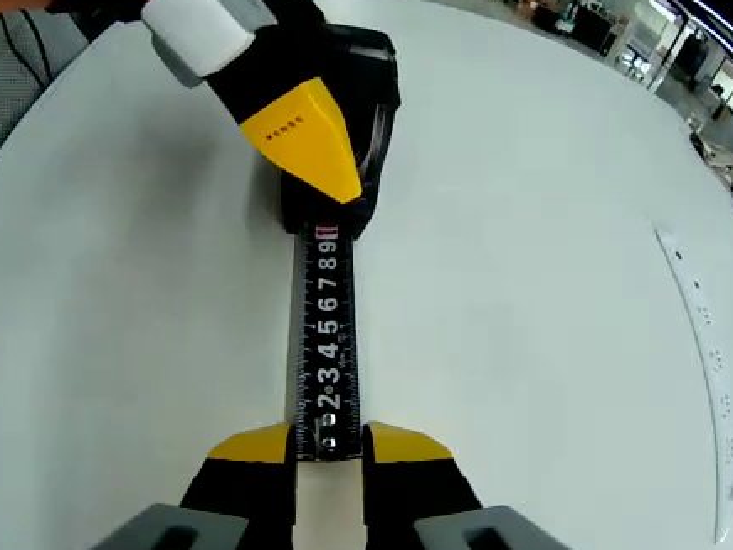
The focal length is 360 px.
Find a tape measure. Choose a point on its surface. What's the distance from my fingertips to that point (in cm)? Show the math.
Where the fingertips would meet: pixel (343, 419), depth ≈ 12.5 cm
Tape measure: pixel (328, 372), depth ≈ 12.4 cm
Forward = object depth − fingertip depth = 12.4 − 12.5 = -0.1 cm
Right of the fingertips ≈ -0.5 cm
Down from the fingertips ≈ -2.0 cm
Total distance = √(forward² + right² + down²) = √((-0.1)² + (-0.5)² + (-2.0)²) = 2.1 cm
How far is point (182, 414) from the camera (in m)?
0.122
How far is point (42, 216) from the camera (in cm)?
16.2
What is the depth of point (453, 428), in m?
0.130
